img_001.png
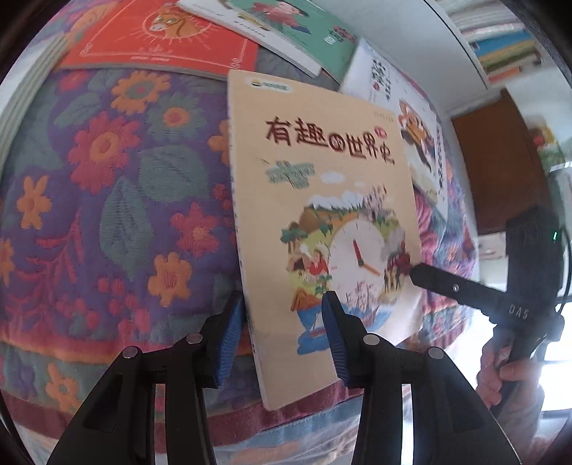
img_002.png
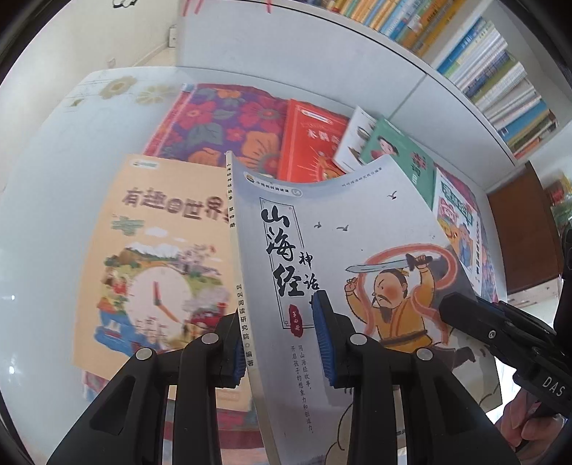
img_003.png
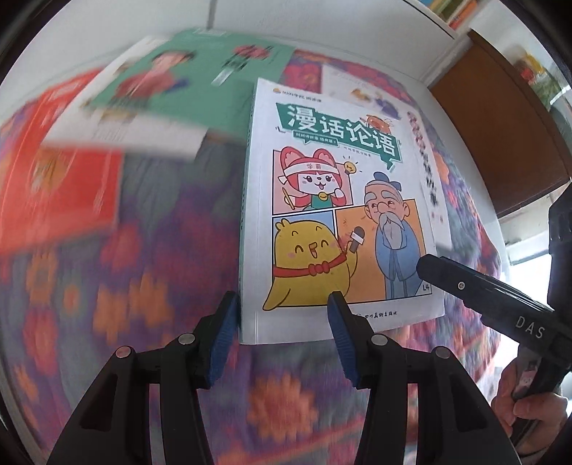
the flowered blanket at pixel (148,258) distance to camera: 11.6 centimetres
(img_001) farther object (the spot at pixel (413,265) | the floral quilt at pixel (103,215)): The spot at pixel (413,265)
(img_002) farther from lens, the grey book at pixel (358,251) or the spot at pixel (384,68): The spot at pixel (384,68)
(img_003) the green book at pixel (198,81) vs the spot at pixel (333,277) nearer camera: The spot at pixel (333,277)
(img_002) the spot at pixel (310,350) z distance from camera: 11.3 centimetres
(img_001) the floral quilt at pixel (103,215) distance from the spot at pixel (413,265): 23.5 centimetres
